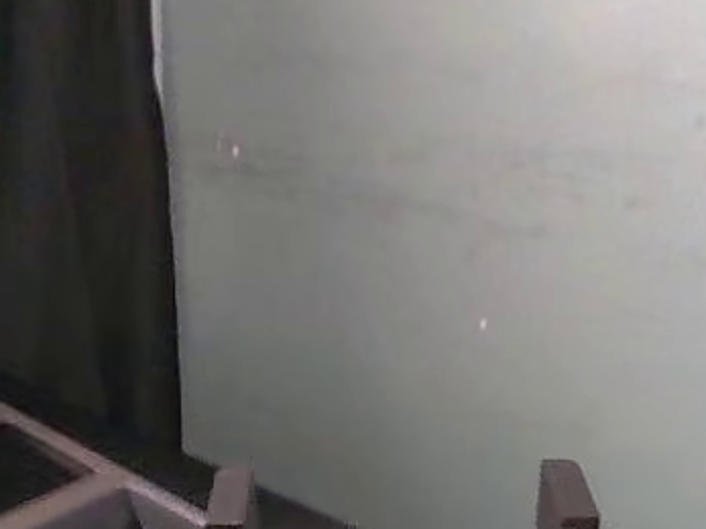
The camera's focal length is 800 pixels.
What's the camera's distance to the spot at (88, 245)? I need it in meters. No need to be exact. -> I'd estimate 0.96 m.
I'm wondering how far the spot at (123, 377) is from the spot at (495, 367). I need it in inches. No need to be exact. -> Close to 19 in.
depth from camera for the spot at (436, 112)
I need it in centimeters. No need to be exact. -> Around 75 cm.
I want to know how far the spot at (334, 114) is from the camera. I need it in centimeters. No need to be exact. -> 82 cm or so.
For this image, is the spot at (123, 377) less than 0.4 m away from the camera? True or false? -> False.
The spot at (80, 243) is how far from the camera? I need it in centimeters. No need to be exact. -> About 96 cm.
